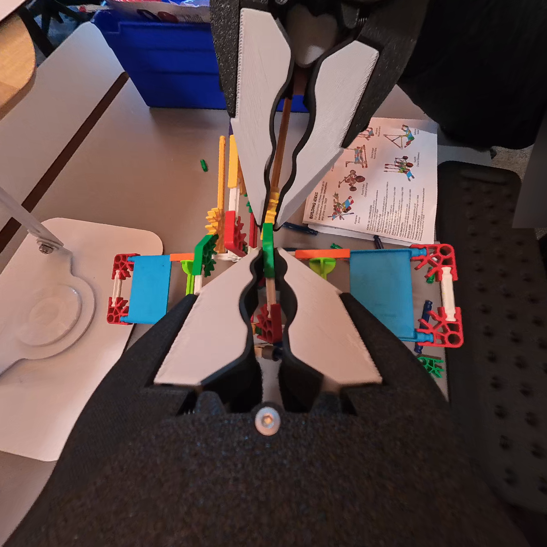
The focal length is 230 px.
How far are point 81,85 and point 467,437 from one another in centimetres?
69.6

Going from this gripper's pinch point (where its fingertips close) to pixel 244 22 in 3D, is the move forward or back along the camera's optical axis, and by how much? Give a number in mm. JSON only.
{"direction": "back", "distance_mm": 51}

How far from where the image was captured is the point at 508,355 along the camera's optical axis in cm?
20.2

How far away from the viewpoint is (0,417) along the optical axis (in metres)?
0.203

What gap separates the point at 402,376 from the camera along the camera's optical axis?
0.210 feet

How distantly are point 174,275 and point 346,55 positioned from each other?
0.765 feet

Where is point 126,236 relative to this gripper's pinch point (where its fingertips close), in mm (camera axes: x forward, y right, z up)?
(122, -175, 29)

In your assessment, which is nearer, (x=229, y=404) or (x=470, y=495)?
(x=470, y=495)

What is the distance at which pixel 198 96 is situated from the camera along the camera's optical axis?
0.344m

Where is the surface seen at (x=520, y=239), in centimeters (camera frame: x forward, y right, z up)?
(24.7, 26.6, 3.7)

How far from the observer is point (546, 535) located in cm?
15.7

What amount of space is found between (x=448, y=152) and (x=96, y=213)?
479 millimetres

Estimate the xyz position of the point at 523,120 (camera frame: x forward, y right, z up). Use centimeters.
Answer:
(25.2, 27.5, 16.8)

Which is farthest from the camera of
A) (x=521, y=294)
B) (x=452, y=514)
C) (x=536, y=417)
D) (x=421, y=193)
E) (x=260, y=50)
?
(x=421, y=193)

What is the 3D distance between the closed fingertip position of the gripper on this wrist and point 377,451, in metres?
0.119

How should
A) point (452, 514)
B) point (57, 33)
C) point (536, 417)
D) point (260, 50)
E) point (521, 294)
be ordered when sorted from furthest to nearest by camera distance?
1. point (57, 33)
2. point (521, 294)
3. point (536, 417)
4. point (260, 50)
5. point (452, 514)

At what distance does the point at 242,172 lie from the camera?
0.452 feet

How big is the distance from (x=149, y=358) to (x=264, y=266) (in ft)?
0.254

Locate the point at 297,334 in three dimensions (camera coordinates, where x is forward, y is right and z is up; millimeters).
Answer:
(77, 8, -20)

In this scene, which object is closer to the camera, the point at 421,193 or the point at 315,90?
the point at 315,90

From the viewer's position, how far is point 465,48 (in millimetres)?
201

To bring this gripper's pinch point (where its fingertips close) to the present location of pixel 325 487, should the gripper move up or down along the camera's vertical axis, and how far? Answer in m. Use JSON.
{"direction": "down", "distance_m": 0.055}

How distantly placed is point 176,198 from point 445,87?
0.321m

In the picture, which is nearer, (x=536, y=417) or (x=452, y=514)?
(x=452, y=514)

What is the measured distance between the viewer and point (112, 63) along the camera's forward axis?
0.417 meters

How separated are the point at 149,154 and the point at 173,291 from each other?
216mm

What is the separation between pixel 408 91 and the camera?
0.823 feet
